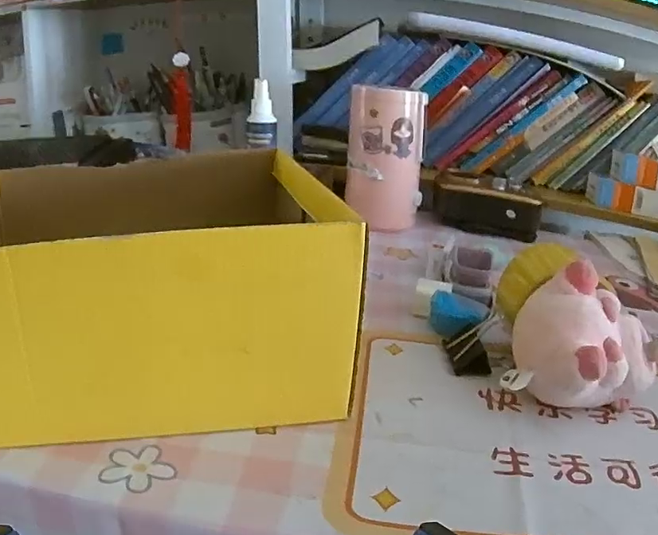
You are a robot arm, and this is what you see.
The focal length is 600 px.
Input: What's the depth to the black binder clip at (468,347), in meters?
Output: 0.402 meters
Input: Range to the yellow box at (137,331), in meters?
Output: 0.279 meters
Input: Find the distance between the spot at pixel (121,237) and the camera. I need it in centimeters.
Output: 26.1 centimeters
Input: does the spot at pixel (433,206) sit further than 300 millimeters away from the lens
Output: Yep
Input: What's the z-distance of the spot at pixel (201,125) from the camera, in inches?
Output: 36.5 inches
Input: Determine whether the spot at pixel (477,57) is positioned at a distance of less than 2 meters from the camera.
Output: Yep
